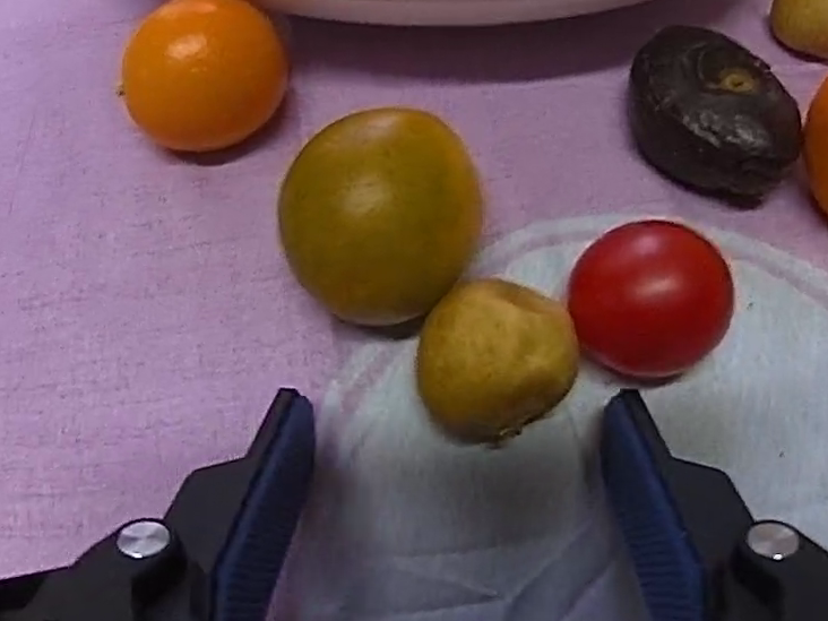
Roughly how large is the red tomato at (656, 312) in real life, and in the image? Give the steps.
Real span ≈ 2.8 cm
Edges: (625, 224), (678, 373)
Span in pixels = sqrt((678 - 625)^2 + (373 - 224)^2) = 158 px
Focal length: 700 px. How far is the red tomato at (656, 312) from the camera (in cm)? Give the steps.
Distance = focal length * real span / span in pixels = 700 * 2.8 / 158 = 12.4 cm
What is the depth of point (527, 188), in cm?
15.4
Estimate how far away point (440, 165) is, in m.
0.120
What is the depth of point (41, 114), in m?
0.165
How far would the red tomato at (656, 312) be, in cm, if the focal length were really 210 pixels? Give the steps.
Distance = focal length * real span / span in pixels = 210 * 2.8 / 158 = 3.7 cm
